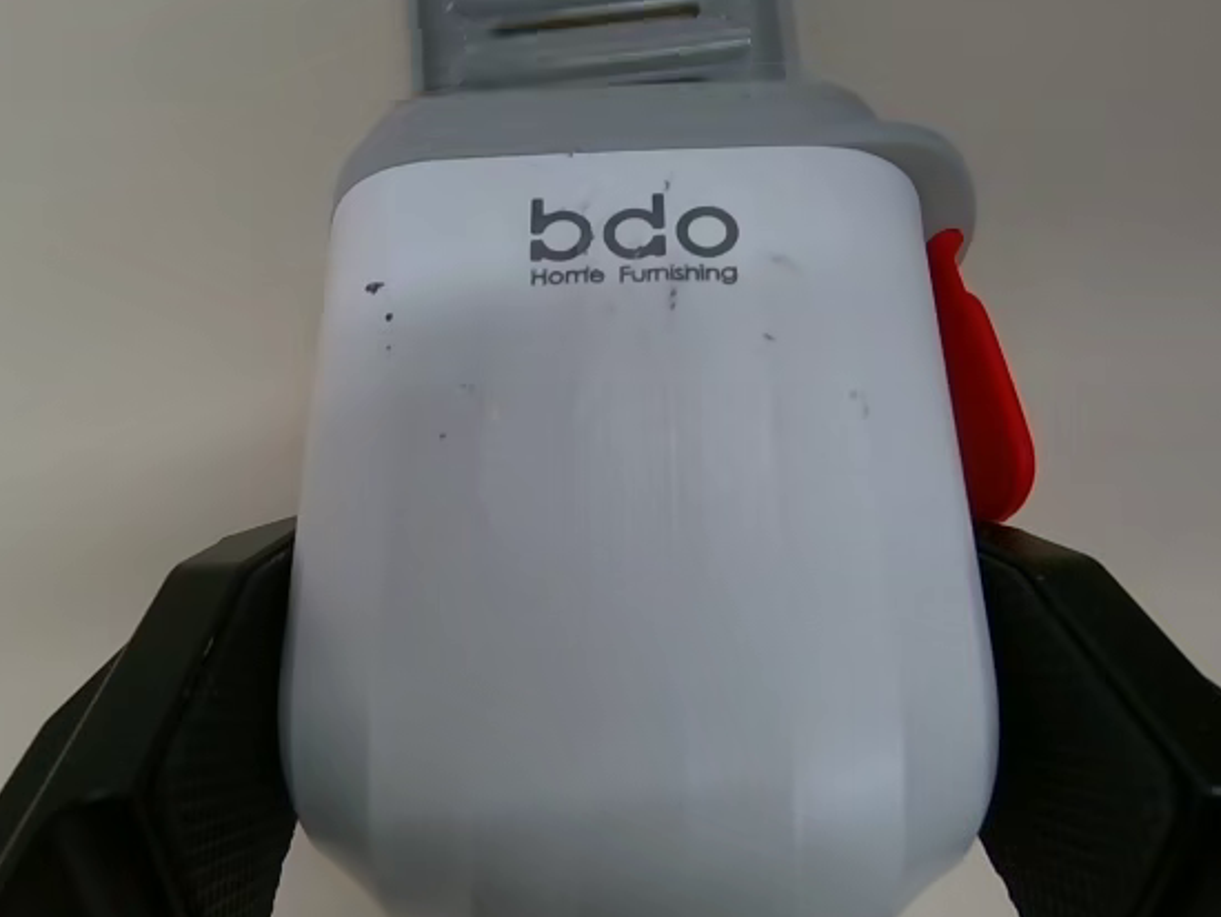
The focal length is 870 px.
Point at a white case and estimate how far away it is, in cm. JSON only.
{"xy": [638, 702], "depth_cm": 6.7}
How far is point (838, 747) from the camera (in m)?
0.066
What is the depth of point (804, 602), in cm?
6.9
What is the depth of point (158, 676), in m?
0.063
